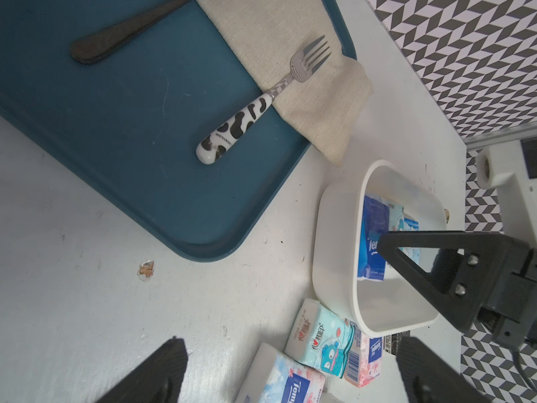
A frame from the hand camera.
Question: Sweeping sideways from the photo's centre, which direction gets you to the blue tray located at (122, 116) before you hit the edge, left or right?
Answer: left

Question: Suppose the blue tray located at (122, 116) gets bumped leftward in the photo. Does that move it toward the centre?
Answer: no

